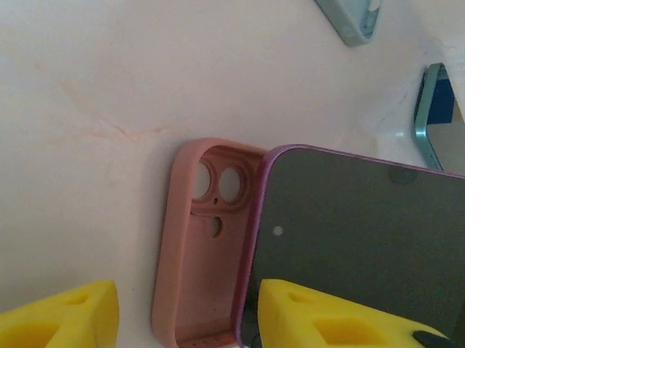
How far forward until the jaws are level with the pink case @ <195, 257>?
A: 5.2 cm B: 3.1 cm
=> B
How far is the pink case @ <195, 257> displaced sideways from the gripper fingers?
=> right: 0.3 cm
